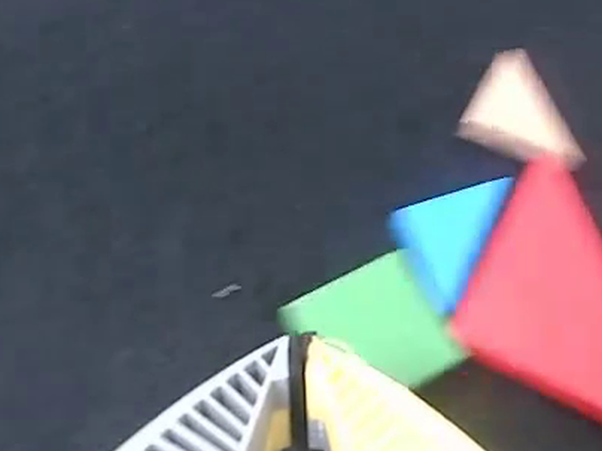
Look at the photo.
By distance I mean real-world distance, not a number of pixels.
What's the length of the vector from the spot at (x=122, y=320) to the spot at (x=127, y=231)? Roughly is fine.
=> 1 inch
How far away from the viewer does the spot at (x=127, y=231) sit? Roughly is fine.
=> 8 inches
Measure the spot at (x=178, y=186) to the spot at (x=586, y=151), straight line. Roughly is fine.
=> 5 inches
